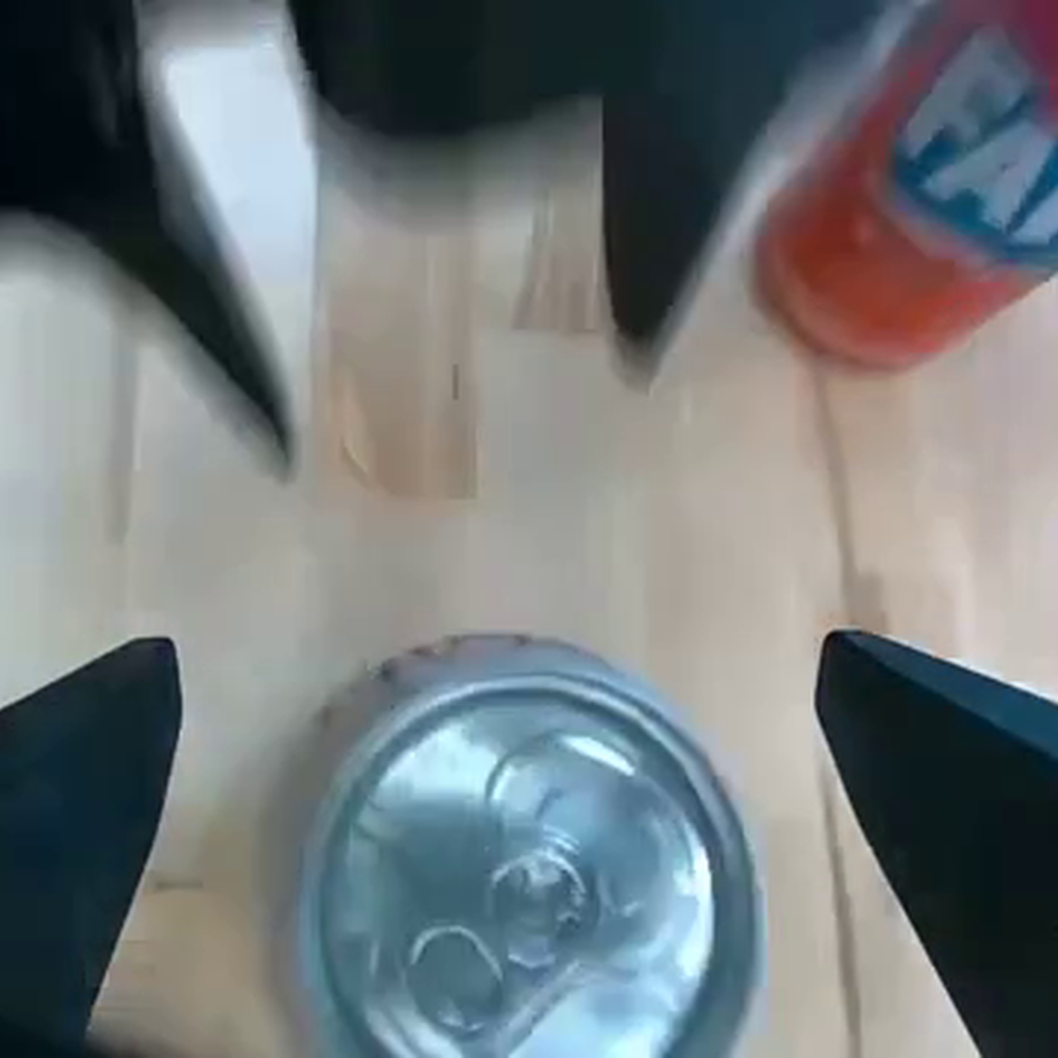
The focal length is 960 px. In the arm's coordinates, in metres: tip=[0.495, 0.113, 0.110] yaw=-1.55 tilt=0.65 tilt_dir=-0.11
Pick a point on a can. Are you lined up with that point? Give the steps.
Can: at (1047, 116)
Going straight down, the gripper lands at: (422, 749)
Offset right in the picture ≈ 0.106 m
Offset up in the picture ≈ 0.110 m
Picture right, in the arm's axes = (cos(yaw), sin(yaw)) = (cos(-1.55), sin(-1.55)) = (0.021, -1.000)
Picture up, in the arm's axes = (-sin(yaw), cos(yaw)) = (1.000, 0.021)
Move = offset right · picture right + offset up · picture up = 0.106 · (0.021, -1.000) + 0.110 · (1.000, 0.021) = (0.112, -0.104) m
Target = tip + move = (0.495, 0.113) + (0.112, -0.104) = (0.607, 0.009) m
Distance to move = √(0.112² + (-0.104)²) = 0.153 m
Lined up (within 0.02 m)? 0.153 ≥ 0.02, so no
